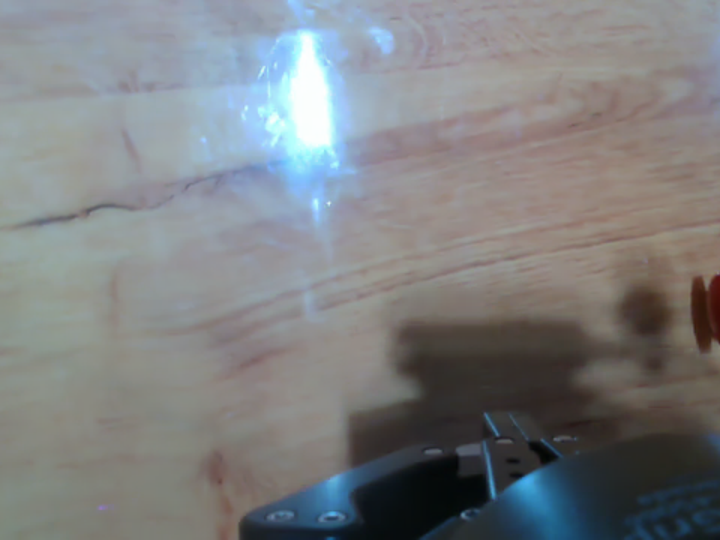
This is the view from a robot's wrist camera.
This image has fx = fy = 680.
So how far away from us is the spot at pixel [197, 282] in this picture? I need it in cm. Number only. 34.1
So how far away from us is the spot at pixel [296, 342] in this picture? I need it in cm. Number only. 34.5
So how far away from us is the spot at pixel [495, 267] in this picture? I need it in cm. Number only. 34.3
So how far away from us is the spot at pixel [500, 315] in this picture? I need it in cm. Number only. 34.6
So how far away from us is the spot at pixel [323, 147] in this picture? I need it in cm. Number only. 33.5
So how far away from us is the spot at pixel [39, 435] in this picture? I need it in cm. Number only. 34.7
